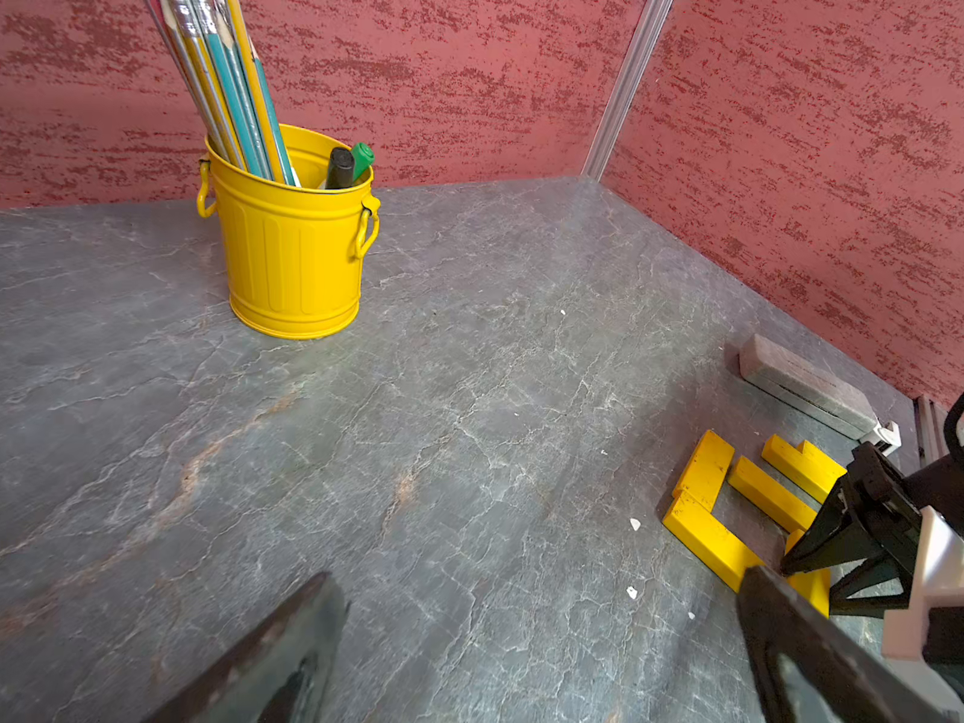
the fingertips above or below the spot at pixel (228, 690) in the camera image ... above
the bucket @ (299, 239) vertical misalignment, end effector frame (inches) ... 1.3 up
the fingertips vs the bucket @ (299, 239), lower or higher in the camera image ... lower
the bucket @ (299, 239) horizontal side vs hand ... left
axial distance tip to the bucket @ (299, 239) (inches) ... 8.2
